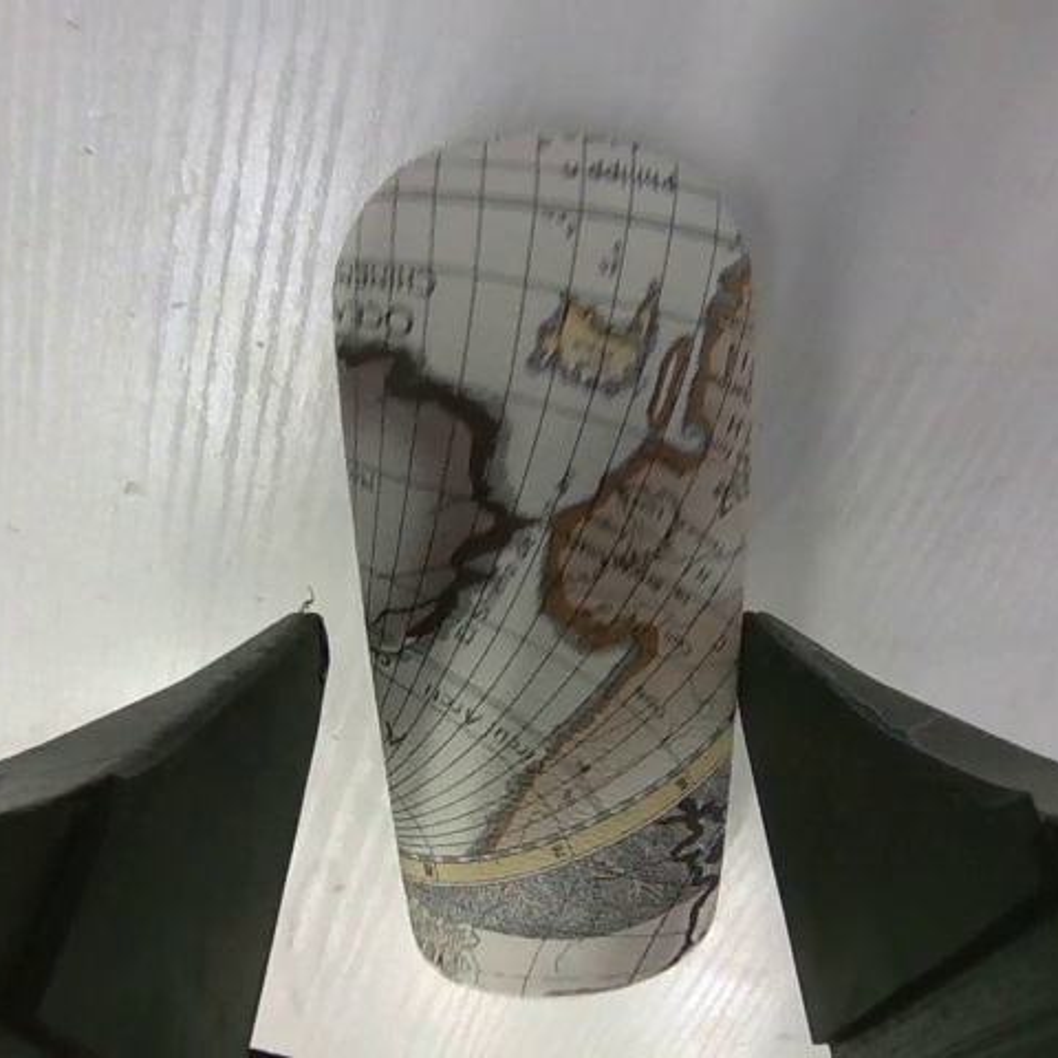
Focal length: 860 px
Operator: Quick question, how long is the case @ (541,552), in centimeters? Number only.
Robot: 13.9
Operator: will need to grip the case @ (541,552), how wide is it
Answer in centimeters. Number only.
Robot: 6.0
